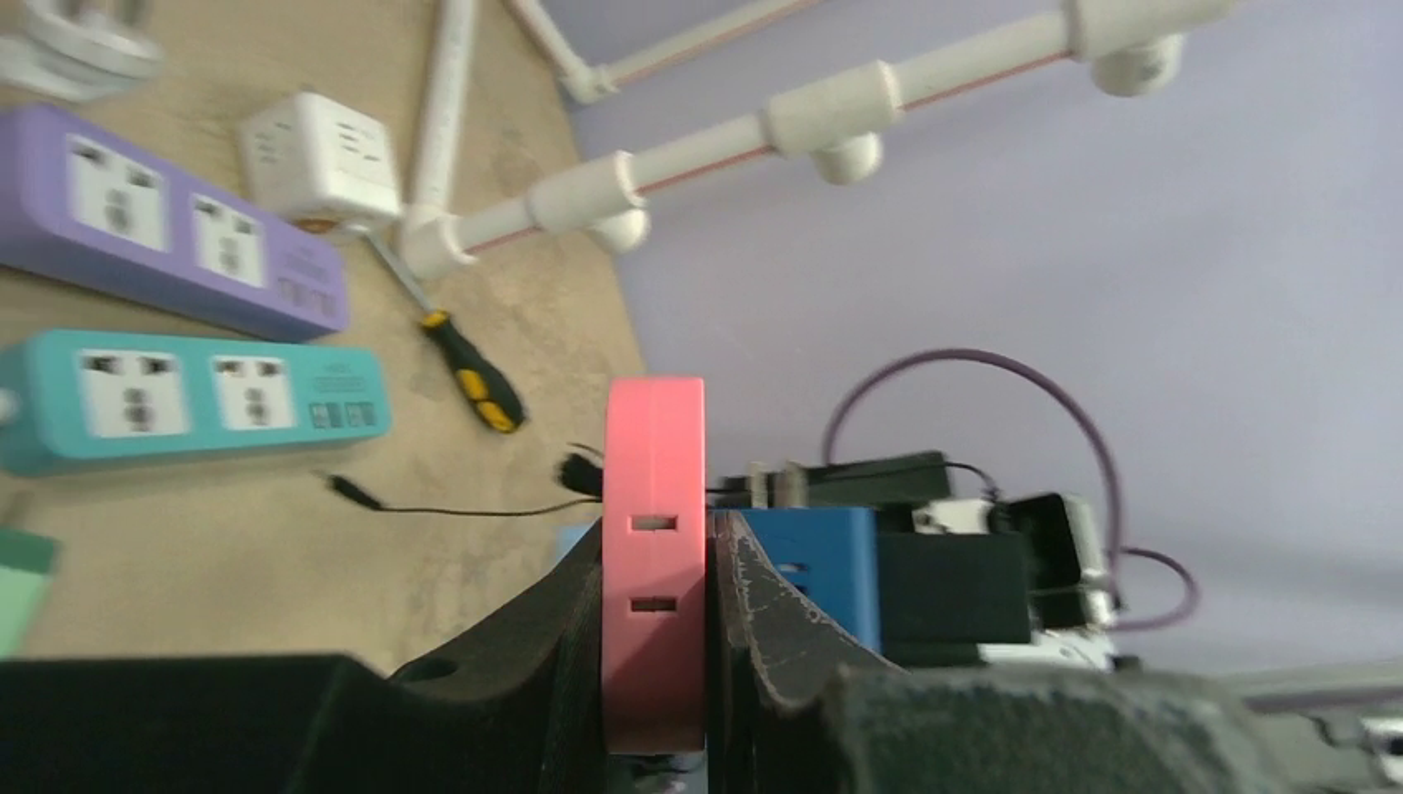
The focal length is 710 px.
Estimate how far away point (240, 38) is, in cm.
39.3
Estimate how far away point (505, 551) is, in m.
0.51
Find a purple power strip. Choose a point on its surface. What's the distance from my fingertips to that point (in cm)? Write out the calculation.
Where the fingertips would meet: pixel (674, 520), depth ≈ 14.8 cm
Purple power strip: pixel (119, 227), depth ≈ 25.8 cm
Forward = object depth − fingertip depth = 25.8 − 14.8 = 11.0 cm
Right of the fingertips ≈ -20.9 cm
Down from the fingertips ≈ -8.9 cm
Distance = √(forward² + right² + down²) = √(11.0² + (-20.9)² + (-8.9)²) = 25.2 cm
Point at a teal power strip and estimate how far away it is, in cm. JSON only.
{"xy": [114, 397], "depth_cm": 26.5}
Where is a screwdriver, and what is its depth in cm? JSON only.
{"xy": [488, 392], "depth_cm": 49.4}
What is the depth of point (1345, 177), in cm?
62.7
